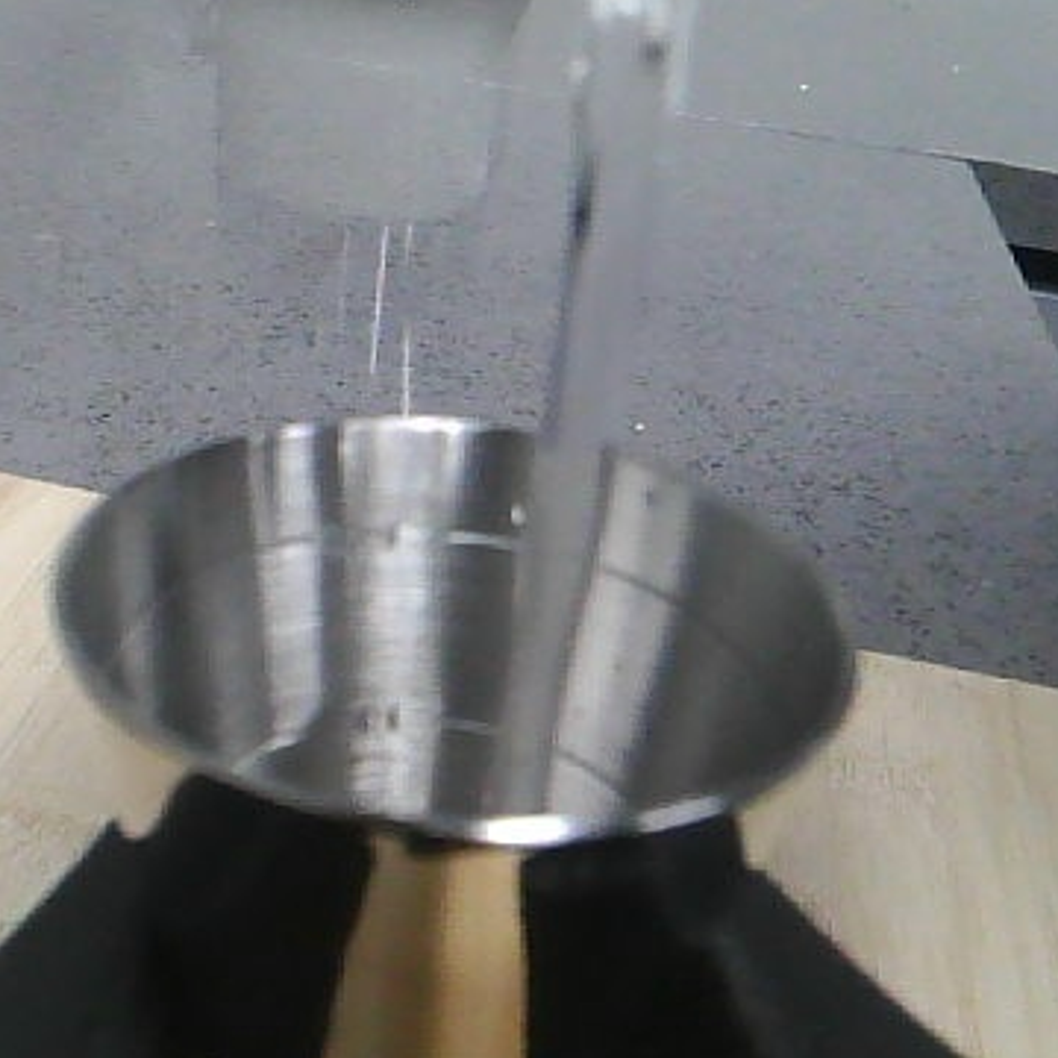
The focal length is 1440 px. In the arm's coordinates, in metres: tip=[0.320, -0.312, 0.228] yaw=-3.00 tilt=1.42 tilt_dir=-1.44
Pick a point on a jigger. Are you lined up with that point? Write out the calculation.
Jigger: at (459, 639)
Spot straight below the gripper: (414, 861)
Error right in the image ≈ 0.002 m
Error up in the image ≈ 0.003 m
Image right, in the arm's axes = (cos(yaw), sin(yaw)) = (cos(-3.00), sin(-3.00)) = (-0.990, -0.141)
Image up, in the arm's axes = (-sin(yaw), cos(yaw)) = (0.141, -0.990)
Move = error right × image right + error up × image up = 0.002 × (-0.990, -0.141) + 0.003 × (0.141, -0.990) = (-0.002, -0.003) m
Goal = tip + move = (0.320, -0.312) + (-0.002, -0.003) = (0.318, -0.315) m
Distance to move = √((-0.002)² + (-0.003)²) = 0.004 m
Lined up (within 0.02 m)? 0.004 < 0.02, so yes
